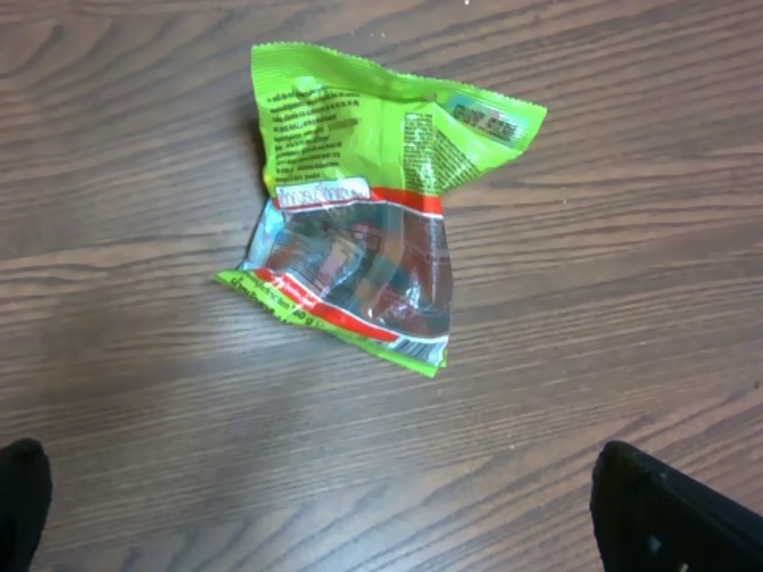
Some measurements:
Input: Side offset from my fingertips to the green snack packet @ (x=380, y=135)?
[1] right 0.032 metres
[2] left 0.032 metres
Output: 1
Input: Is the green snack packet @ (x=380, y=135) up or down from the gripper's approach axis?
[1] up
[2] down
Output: 1
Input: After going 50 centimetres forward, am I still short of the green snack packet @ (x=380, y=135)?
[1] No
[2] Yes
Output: 1
